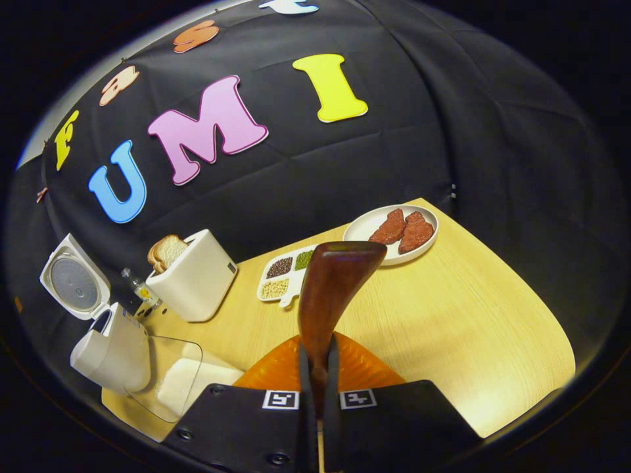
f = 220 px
(1) What's the distance from my viewpoint to the white plate at [364, 227]?
Solution: 18.2 inches.
(2) Which has the lower depth value, the white toaster at [194, 282] or the wooden table at [453, 309]?
Solution: The wooden table.
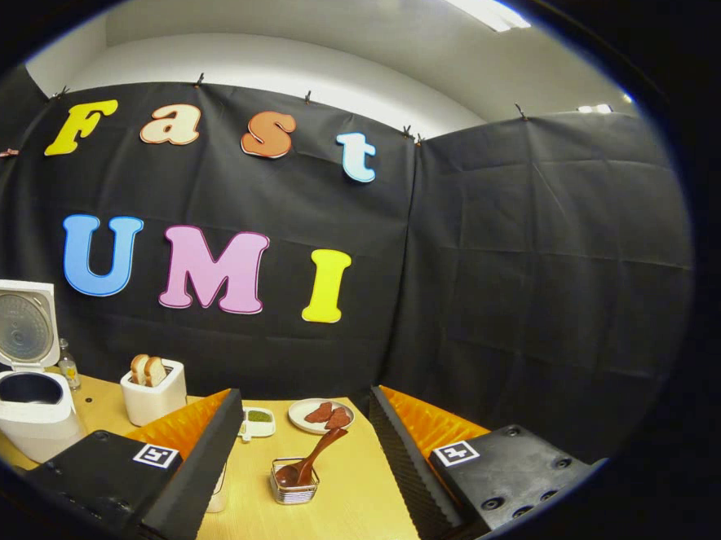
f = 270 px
(3) What's the distance from my viewpoint to the surface at [110, 340]?
Solution: 21.2 inches.
(4) Which has the lower depth value, the surface at [515, 337] or the surface at [426, 383]?
Solution: The surface at [515, 337].
